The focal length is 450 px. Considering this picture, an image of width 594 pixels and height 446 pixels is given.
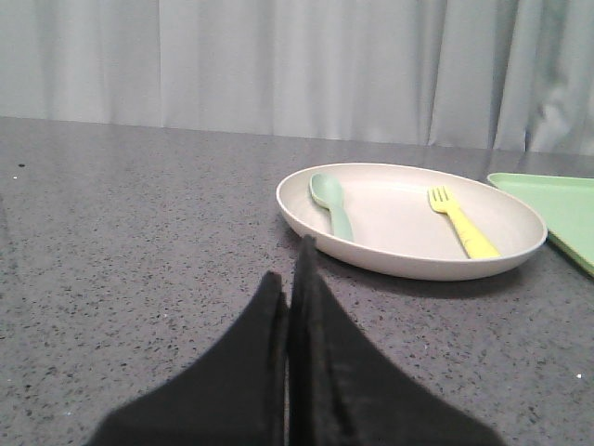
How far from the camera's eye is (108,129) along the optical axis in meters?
0.715

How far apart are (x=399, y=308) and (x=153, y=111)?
580mm

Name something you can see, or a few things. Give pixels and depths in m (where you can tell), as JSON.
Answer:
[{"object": "fork", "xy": [461, 224], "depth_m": 0.403}, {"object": "spoon", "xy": [330, 202], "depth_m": 0.437}, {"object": "plate", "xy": [409, 255]}]

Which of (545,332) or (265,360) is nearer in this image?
(265,360)

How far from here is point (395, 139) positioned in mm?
759

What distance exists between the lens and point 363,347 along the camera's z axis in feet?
0.273

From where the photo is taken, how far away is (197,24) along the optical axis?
692 mm

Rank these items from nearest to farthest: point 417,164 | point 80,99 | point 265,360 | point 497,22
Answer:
point 265,360
point 417,164
point 497,22
point 80,99

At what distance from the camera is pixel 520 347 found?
26.6cm

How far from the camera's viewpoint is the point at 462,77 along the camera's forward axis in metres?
0.714

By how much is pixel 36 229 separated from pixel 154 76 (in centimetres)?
41.4

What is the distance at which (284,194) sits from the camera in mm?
413

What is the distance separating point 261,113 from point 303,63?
104 mm

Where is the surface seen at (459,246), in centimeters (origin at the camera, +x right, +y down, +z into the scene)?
(13.7, 3.7, 38.5)

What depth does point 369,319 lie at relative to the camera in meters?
0.283

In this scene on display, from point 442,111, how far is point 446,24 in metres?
0.131

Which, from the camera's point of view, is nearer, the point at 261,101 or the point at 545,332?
the point at 545,332

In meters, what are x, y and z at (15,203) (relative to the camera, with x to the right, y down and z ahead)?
(-0.258, 0.001, 0.420)
